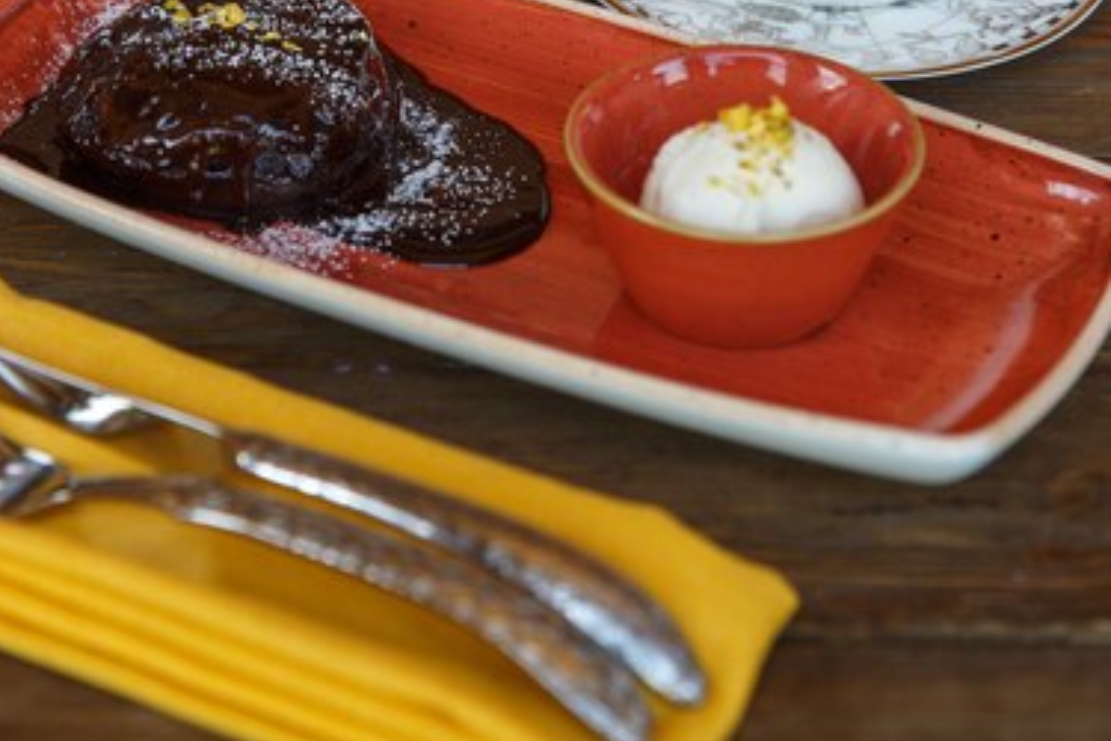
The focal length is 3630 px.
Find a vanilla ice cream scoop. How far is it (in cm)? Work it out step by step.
Pixel: (751, 176)
Opposite edges: (647, 176), (854, 176)
Size in pixels = 854 - 647 = 207 px
Real size ≈ 3.7 cm
Distance = focal length × real size / size in pixels = 3630 × 3.7 / 207 = 64.9 cm
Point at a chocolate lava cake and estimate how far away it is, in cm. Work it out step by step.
Pixel: (282, 123)
Opposite edges: (63, 69), (543, 188)
Size in pixels = √((543 - 63)² + (188 - 69)²) = 495 px
Real size ≈ 9.4 cm
Distance = focal length × real size / size in pixels = 3630 × 9.4 / 495 = 68.9 cm
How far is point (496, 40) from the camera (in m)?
0.742
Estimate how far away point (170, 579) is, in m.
0.591
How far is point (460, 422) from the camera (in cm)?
64.7
